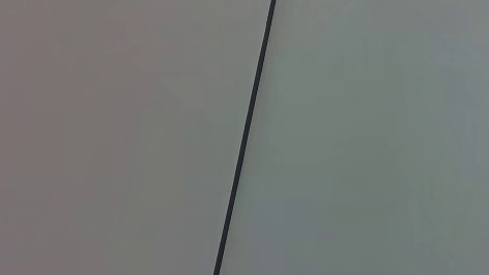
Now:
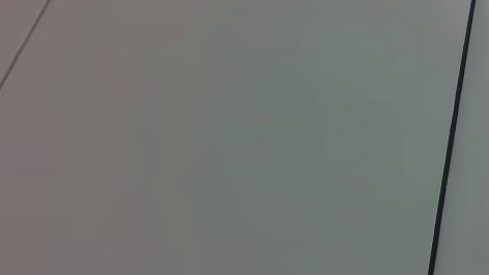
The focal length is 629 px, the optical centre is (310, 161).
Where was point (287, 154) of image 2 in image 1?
[97, 68]
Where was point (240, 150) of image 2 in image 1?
[47, 63]
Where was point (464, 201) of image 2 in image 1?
[269, 120]
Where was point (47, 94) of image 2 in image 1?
out of view
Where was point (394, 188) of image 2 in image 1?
[204, 106]
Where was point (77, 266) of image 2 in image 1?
out of view
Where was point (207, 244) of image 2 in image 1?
[9, 156]
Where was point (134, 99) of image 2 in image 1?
out of view
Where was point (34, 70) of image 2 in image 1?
out of view
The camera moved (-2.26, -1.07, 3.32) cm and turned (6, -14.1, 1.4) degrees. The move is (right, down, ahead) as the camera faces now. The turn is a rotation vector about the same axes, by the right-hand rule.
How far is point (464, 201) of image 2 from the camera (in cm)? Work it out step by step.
Match in image 1: (269, 120)
Lens distortion: small
Without the rotation = (269, 120) rotated by (-6, 14.1, -1.4) degrees = (425, 185)
Shift in x = 425 − 464 = -39 px
Pixels from centre = 425 − 310 = 115 px
Depth = (focal length × move right − pixels from centre × move ahead) / shift = (629 × (-2.26) − 115 × 3.32) / (-39) = (-1421.54 − 381.8) / (-39) = -1803.34 / (-39) = 46.2 cm
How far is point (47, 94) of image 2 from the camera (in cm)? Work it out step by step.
Match in image 1: out of view, so can't triangulate
Depth by eye ≈ 54.3 cm
